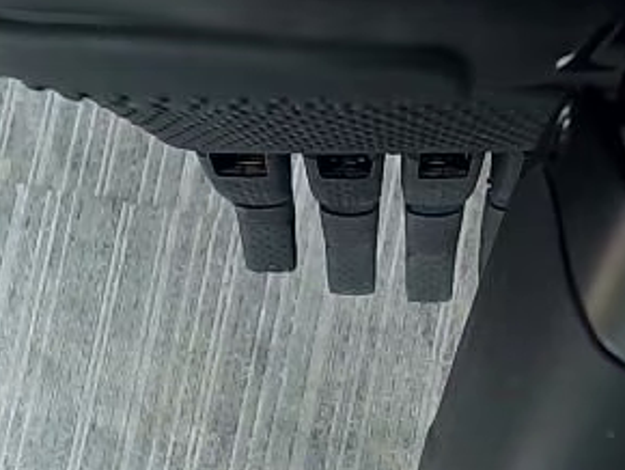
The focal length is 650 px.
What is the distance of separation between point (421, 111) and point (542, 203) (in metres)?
0.017

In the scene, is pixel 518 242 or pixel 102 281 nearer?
pixel 518 242

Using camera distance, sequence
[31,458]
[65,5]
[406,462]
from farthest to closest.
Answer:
[31,458] → [406,462] → [65,5]

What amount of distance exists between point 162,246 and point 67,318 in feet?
0.376

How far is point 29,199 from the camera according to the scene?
2.271 ft

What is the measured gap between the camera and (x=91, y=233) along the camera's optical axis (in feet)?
2.211

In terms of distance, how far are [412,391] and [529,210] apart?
21.31 inches

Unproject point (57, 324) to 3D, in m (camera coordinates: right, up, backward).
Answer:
(-0.243, -0.088, -0.668)

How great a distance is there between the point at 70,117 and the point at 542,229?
69.2 centimetres

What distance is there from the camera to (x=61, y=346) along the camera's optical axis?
0.664m

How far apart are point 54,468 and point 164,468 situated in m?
0.106

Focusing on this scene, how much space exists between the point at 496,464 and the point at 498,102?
40 mm

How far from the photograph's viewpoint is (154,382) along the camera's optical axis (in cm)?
64.1

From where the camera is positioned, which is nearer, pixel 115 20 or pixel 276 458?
pixel 115 20

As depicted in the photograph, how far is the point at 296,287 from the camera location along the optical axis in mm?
623

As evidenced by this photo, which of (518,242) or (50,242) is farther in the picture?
(50,242)

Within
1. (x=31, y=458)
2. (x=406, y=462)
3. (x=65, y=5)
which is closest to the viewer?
(x=65, y=5)

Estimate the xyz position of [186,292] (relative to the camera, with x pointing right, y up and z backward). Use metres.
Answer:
(-0.118, -0.056, -0.646)

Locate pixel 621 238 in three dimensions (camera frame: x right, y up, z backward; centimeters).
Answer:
(2.7, 0.0, -5.4)

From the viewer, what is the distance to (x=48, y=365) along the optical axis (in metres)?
0.663

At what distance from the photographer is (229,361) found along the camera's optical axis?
62.8 cm

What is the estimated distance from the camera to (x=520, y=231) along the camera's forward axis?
69mm

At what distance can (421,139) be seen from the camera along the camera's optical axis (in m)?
0.081
